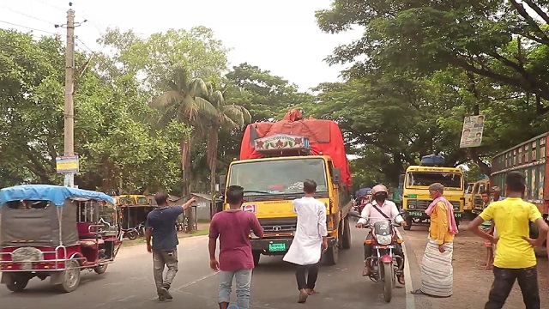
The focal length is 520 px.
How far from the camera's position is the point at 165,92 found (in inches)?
1136

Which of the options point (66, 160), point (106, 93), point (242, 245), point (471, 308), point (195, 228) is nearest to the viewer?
point (242, 245)

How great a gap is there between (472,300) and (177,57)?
32.5 metres

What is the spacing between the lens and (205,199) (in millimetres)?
33719

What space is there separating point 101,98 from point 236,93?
1829 cm

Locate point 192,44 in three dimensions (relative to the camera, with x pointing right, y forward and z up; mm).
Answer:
(-6138, 38781, 8259)

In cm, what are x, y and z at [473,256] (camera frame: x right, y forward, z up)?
(508, 1317, -259)

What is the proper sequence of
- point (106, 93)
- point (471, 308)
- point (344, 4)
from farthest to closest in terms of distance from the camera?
point (106, 93)
point (344, 4)
point (471, 308)

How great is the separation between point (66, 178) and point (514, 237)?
36.6 feet

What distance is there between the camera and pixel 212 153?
32000 millimetres

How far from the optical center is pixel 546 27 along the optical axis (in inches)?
627

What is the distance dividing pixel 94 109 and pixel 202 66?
20.6 m

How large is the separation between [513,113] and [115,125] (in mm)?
15327

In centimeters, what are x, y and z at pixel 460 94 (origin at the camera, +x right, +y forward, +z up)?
(817, 2278, 262)

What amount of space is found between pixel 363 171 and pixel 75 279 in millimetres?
39891

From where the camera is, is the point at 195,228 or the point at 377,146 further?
the point at 377,146

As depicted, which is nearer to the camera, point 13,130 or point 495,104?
point 13,130

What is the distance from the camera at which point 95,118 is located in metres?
18.1

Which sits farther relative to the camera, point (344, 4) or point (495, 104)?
point (495, 104)

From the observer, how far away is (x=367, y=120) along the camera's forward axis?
2905 centimetres

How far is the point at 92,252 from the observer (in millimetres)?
9555

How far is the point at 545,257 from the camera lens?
1252 cm

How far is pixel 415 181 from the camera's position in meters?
20.8
